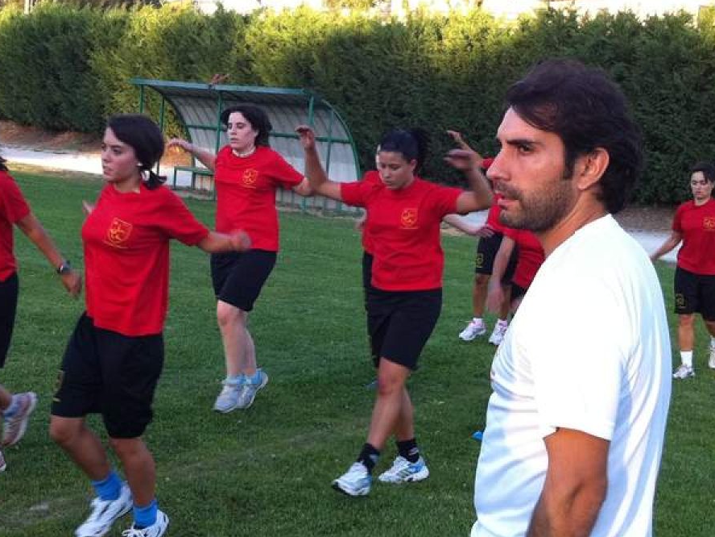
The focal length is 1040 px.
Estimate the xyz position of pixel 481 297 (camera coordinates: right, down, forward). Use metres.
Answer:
(1.28, 0.29, 10.68)

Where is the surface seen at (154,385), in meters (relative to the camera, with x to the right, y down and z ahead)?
(-0.99, 0.57, 5.09)

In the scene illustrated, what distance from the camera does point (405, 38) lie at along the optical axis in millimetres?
25192

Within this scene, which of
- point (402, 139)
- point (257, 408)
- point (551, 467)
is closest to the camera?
point (551, 467)

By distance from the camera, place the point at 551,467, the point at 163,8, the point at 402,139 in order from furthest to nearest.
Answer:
the point at 163,8
the point at 402,139
the point at 551,467

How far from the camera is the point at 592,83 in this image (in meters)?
2.10

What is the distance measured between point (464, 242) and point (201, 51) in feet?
47.2

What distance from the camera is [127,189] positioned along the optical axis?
5.20m

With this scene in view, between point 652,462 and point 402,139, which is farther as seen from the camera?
point 402,139

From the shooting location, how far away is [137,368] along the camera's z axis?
5.02 metres

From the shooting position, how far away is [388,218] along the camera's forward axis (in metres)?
6.50

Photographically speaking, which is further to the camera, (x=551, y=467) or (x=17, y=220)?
(x=17, y=220)

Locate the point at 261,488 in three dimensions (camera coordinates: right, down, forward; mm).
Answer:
(-540, 1232, 5859)

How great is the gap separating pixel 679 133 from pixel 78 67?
68.4 ft

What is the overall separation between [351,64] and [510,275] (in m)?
16.9

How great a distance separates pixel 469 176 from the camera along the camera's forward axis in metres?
6.18

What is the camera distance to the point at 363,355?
30.4 feet

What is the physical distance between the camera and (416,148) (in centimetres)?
639

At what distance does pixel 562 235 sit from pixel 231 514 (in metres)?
3.77

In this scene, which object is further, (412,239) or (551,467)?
(412,239)

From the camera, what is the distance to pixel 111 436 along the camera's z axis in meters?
5.02

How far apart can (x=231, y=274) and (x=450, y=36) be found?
58.2ft

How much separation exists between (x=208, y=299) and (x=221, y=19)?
2008 centimetres
